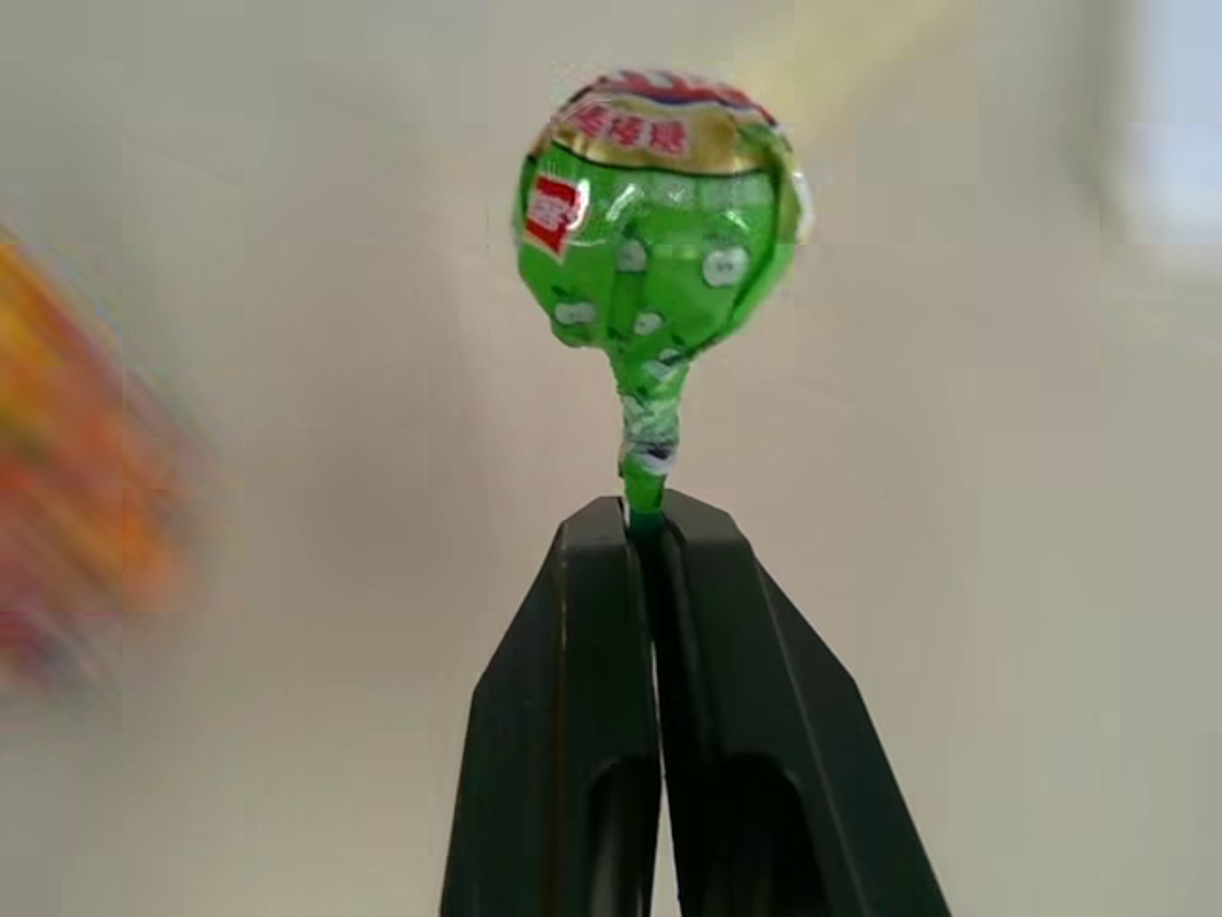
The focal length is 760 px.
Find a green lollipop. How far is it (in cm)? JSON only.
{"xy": [657, 230], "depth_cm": 7.6}
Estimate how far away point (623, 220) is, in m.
0.08
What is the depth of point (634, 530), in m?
0.09
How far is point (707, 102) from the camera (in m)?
0.08
